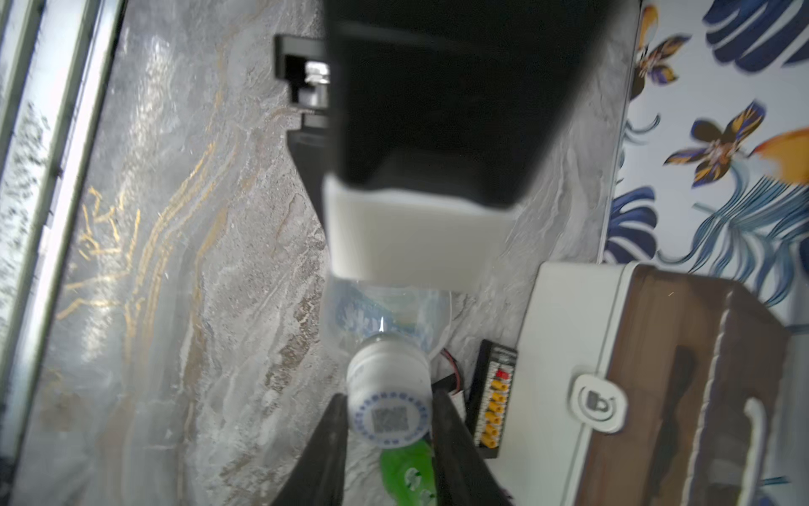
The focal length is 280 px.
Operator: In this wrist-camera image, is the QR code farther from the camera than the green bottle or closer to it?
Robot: closer
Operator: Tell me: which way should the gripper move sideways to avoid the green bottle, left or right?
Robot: left
